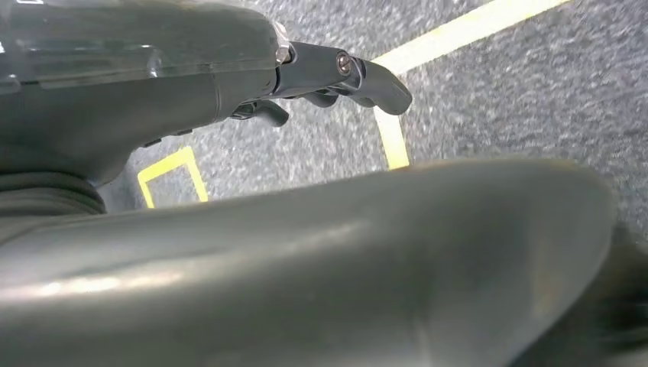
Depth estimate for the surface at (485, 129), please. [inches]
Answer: 7.7 in
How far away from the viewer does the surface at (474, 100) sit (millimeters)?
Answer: 195 mm
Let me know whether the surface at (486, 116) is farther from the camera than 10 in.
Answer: No
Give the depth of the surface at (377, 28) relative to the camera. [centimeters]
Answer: 21.7 cm
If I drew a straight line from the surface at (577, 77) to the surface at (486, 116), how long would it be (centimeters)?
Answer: 4.5 cm
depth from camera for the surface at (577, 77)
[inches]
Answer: 6.4 in
